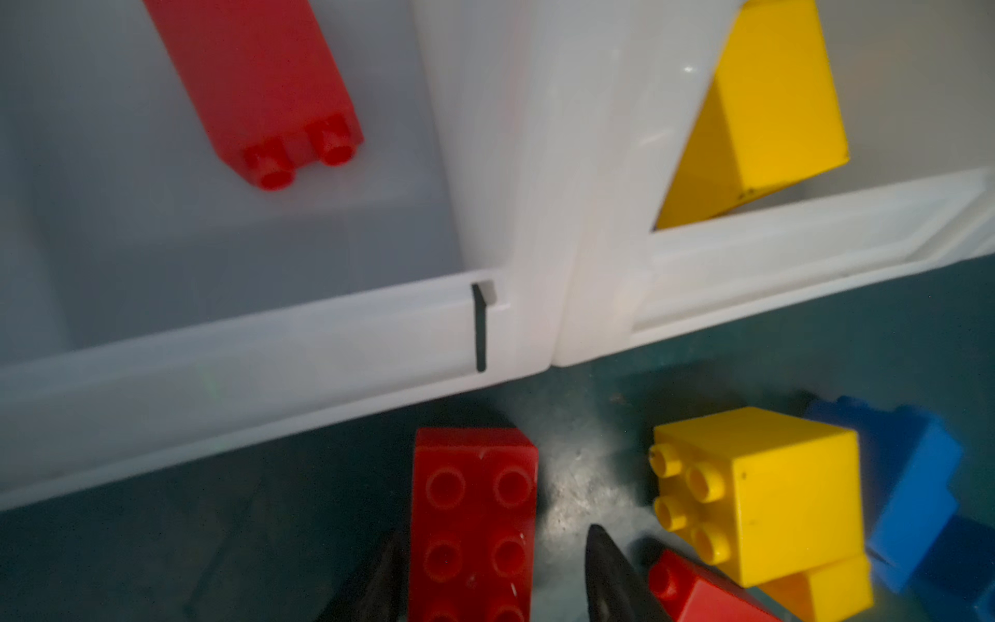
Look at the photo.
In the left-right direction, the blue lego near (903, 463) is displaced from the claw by 12 cm to the right.
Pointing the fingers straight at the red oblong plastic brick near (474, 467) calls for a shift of 0 cm to the left and 2 cm up.
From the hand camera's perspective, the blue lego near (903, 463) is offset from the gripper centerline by 1 cm up.
